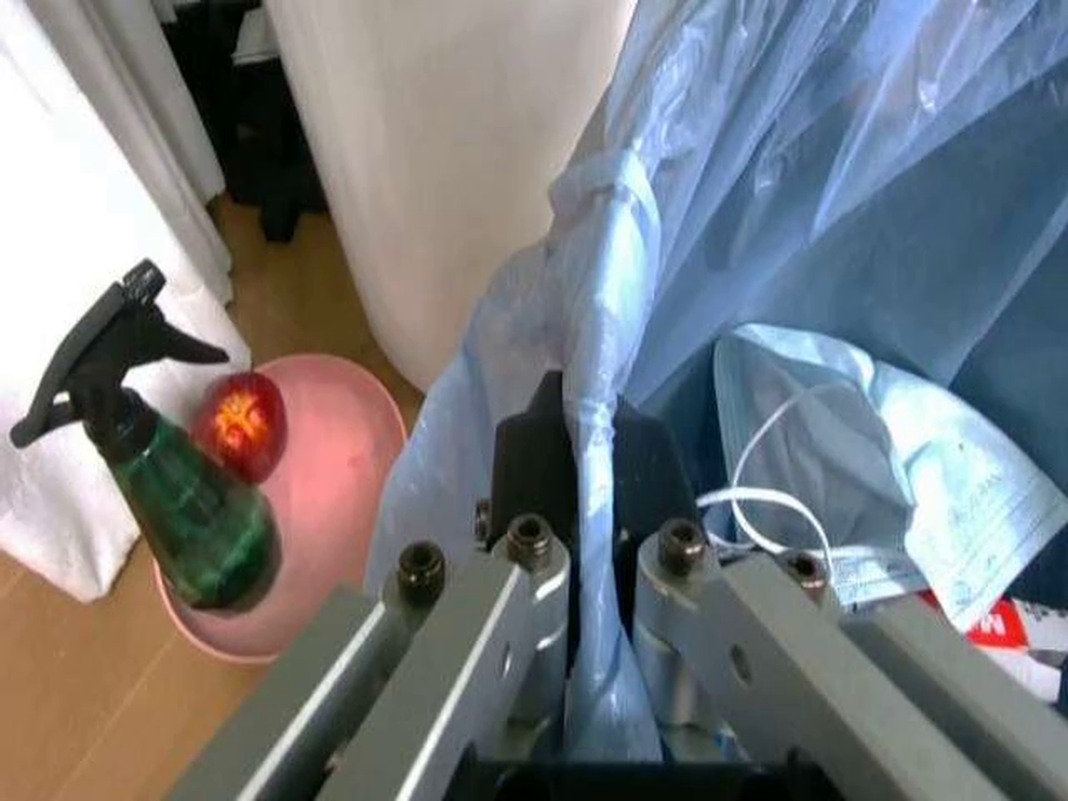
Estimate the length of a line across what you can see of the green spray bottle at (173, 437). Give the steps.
Actual size ~ 19.2 cm
Opposite edges: (65, 337), (276, 532)
Apparent size = sqrt((276 - 65)**2 + (532 - 337)**2) = 287 px
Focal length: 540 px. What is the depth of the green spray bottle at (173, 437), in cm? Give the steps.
Distance from the camera = focal length * actual size / apparent size = 540 * 19.2 / 287 = 36.1 cm
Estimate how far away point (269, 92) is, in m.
0.591
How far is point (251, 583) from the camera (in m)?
0.411
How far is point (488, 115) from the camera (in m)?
0.294
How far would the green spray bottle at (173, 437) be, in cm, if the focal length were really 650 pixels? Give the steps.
Distance from the camera = focal length * actual size / apparent size = 650 * 19.2 / 287 = 43.5 cm
